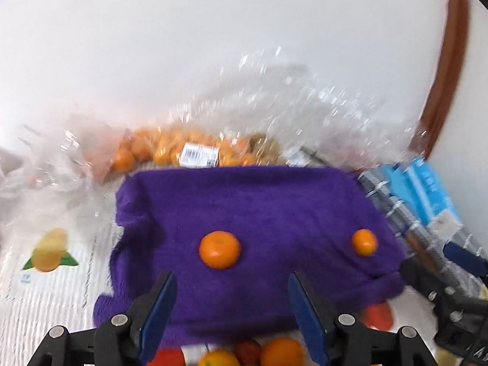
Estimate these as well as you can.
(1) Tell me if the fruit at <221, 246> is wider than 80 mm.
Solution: No
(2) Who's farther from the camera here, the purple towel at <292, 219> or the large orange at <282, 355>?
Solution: Measured from the camera, the farther of the purple towel at <292, 219> and the large orange at <282, 355> is the purple towel.
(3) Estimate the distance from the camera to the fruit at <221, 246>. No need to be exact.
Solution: The distance from the camera to the fruit at <221, 246> is 223 mm.
